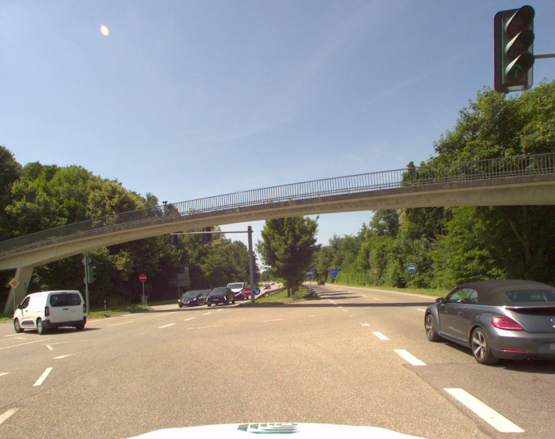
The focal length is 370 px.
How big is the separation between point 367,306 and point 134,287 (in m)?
36.6

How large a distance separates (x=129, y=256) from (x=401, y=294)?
3219 cm

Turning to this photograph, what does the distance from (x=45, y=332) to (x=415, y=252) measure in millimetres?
36600

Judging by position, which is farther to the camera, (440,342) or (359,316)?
(359,316)

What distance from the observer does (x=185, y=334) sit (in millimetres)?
11274

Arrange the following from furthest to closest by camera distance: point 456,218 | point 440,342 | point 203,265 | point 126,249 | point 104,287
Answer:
point 203,265 → point 126,249 → point 104,287 → point 456,218 → point 440,342

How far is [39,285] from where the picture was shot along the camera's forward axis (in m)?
35.6

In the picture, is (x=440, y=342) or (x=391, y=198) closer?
(x=440, y=342)

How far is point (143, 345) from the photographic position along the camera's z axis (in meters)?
9.51

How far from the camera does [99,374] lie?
6269 mm

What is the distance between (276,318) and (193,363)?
9007 mm

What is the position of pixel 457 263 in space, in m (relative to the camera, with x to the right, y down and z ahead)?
(14.65, 3.64, 30.72)

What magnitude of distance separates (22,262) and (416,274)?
38.7 meters

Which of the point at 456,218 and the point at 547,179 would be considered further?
the point at 456,218

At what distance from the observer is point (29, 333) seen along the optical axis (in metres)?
15.9

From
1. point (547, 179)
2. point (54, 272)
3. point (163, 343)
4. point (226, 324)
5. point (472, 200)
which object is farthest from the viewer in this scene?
point (54, 272)

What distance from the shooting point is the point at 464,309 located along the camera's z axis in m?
7.36

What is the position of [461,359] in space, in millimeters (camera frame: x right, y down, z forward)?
(3484, 2621, 6829)

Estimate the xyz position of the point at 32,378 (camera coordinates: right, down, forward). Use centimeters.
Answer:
(-437, 277, 607)

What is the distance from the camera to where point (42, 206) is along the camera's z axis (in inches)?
1549

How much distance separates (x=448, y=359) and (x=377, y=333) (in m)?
3.56

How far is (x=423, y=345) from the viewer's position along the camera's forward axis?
838 centimetres

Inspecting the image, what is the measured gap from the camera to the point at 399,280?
48.5 m
